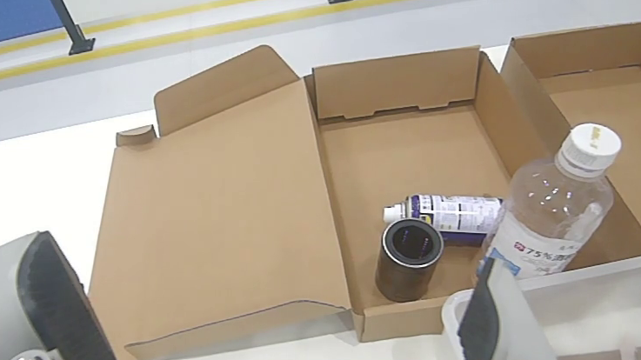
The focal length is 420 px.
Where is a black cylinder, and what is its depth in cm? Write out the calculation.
Position in the image: (410, 262)
Edges: (379, 255), (436, 266)
Apparent size = sqrt((436 - 379)^2 + (266 - 255)^2) = 58 px
True size ≈ 4.7 cm
Distance from the camera = focal length * true size / apparent size = 420 * 4.7 / 58 = 34.0 cm
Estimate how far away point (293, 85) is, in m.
0.499
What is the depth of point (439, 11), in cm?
205.0
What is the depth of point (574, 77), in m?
0.538
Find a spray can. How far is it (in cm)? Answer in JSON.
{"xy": [445, 215], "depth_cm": 39.9}
